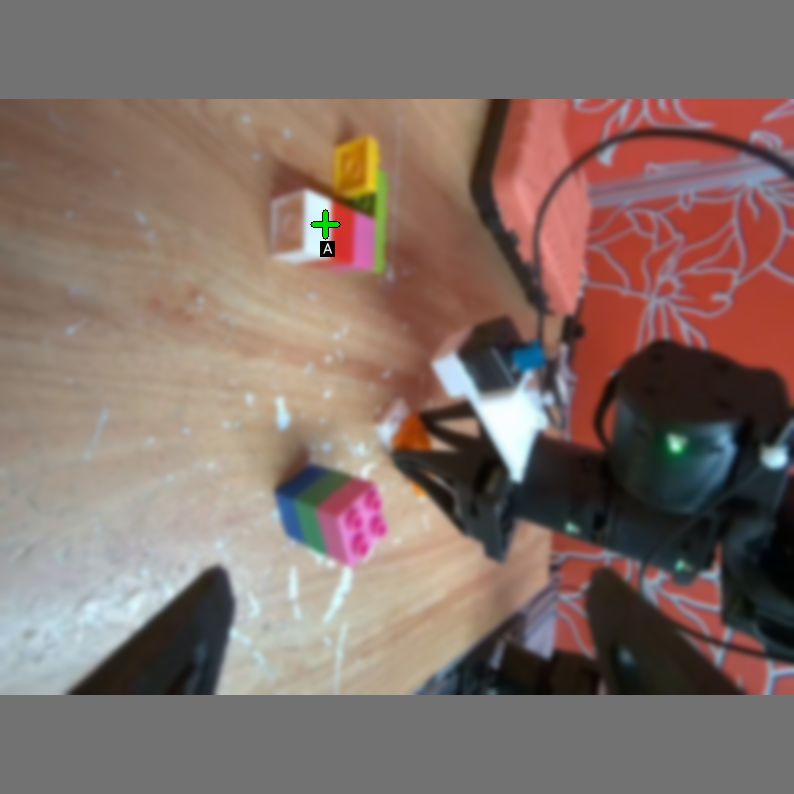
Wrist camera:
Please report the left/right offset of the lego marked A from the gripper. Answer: Left 1.8 inches.
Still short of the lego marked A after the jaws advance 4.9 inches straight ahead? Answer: Yep.
